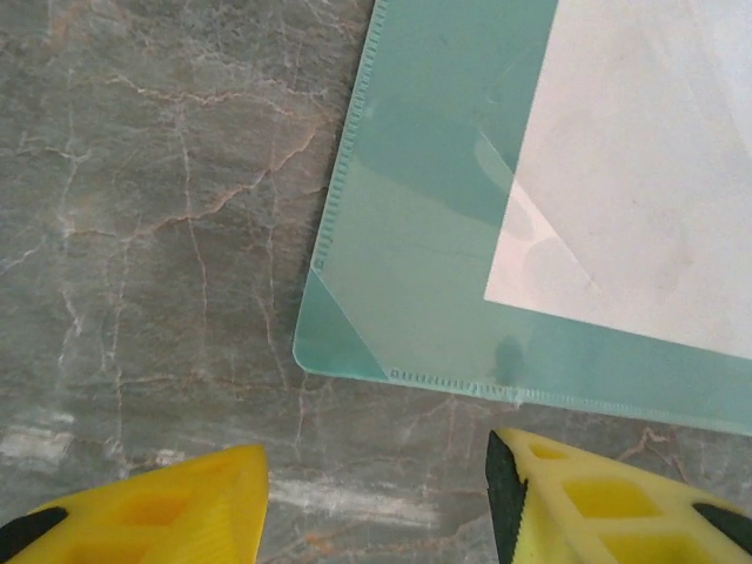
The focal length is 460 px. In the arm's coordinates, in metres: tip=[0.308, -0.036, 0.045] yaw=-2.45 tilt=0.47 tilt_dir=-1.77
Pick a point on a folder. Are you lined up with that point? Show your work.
Folder: pixel (411, 235)
Where the gripper would land: (331, 393)
Gap right in the picture ≈ 0.023 m
Gap up in the picture ≈ 0.042 m
Picture right, in the arm's axes = (cos(yaw), sin(yaw)) = (cos(-2.45), sin(-2.45)) = (-0.770, -0.638)
Picture up, in the arm's axes = (-sin(yaw), cos(yaw)) = (0.638, -0.770)
Move = gap right × picture right + gap up × picture up = 0.023 × (-0.770, -0.638) + 0.042 × (0.638, -0.770) = (0.009, -0.047) m
Target = tip + move = (0.308, -0.036) + (0.009, -0.047) = (0.317, -0.083) m
Length of the move = √(0.009² + (-0.047)²) = 0.048 m
Lined up (within 0.02 m)? 0.048 ≥ 0.02, so no
